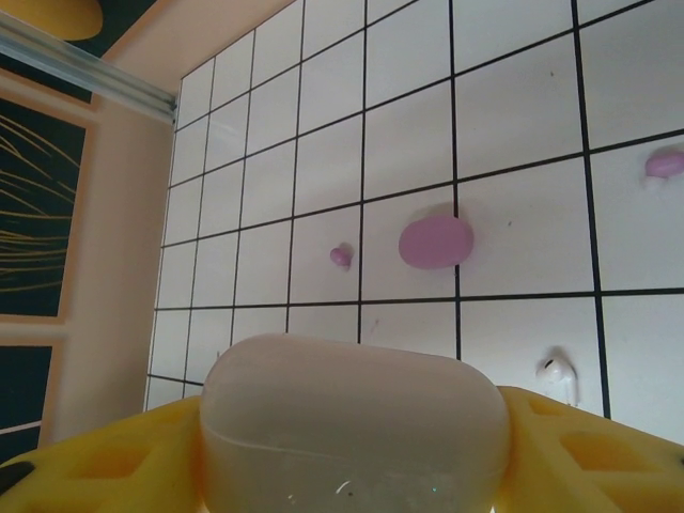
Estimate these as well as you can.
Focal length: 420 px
The distance between the lens and the pale purple case at [436, 242] is 0.336m.
The distance from the camera to the white earbud at [557, 372] comes out to 0.284m.
The distance from the camera to the white charging case at [353, 426] comes out to 0.069m.
The distance between the lens and the spot at pixel [480, 252] is 0.336m.
Comparing the spot at pixel [488, 485] and the spot at pixel [420, 243], the smaller distance from the camera belongs to the spot at pixel [488, 485].
From the lens, the spot at pixel [432, 302] is about 0.356m away.
